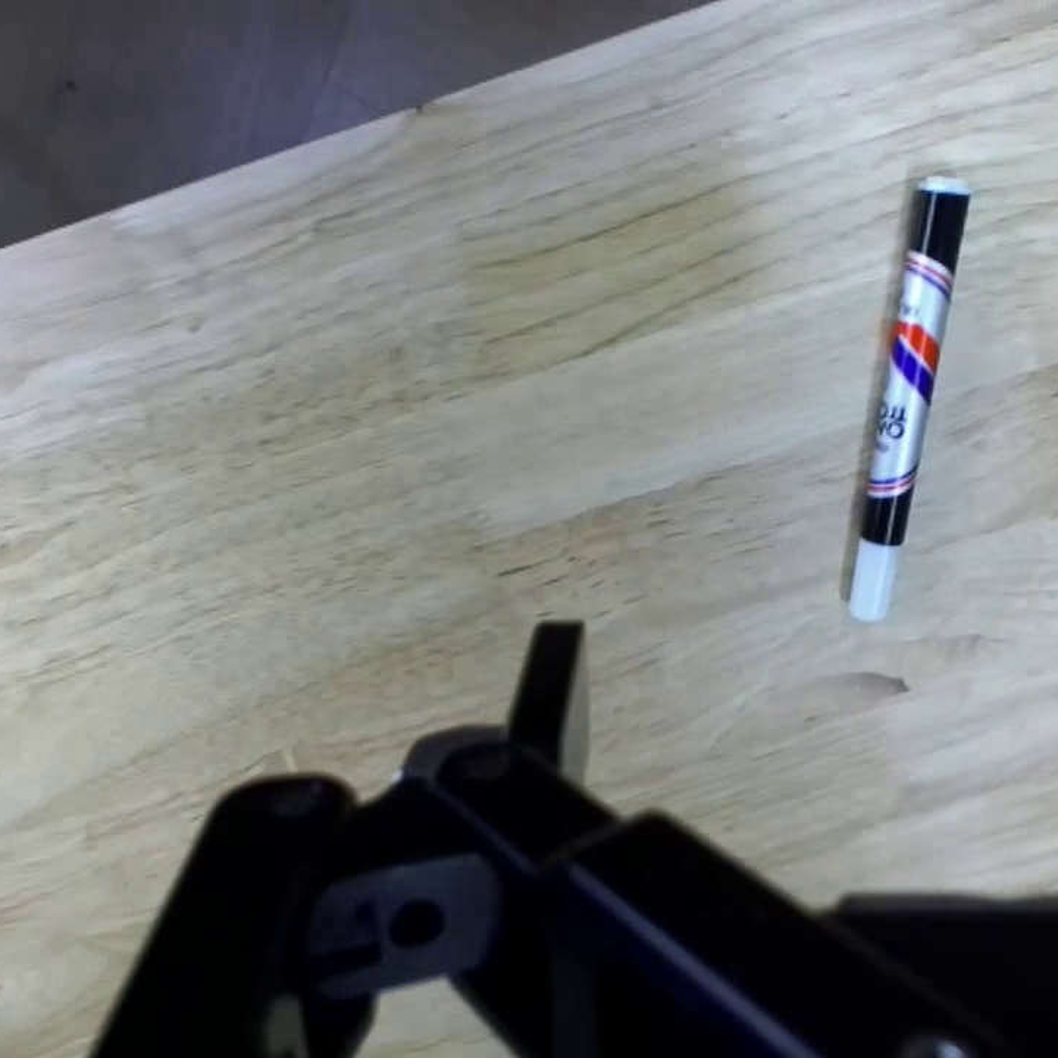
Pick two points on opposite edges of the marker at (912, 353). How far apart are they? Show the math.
Physical span ≈ 14.8 cm
Endpoints: (862, 621), (946, 177)
Span in the image = √((946 - 862)² + (621 - 177)²) = 452 px
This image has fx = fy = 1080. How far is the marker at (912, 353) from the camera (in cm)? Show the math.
Distance = focal length × physical span / span in the image = 1080 × 14.8 / 452 = 35.4 cm
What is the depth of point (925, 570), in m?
0.38
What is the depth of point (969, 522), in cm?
37.7
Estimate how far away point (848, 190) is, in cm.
34.0
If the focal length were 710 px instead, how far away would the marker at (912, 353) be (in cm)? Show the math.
Distance = focal length × physical span / span in the image = 710 × 14.8 / 452 = 23.2 cm
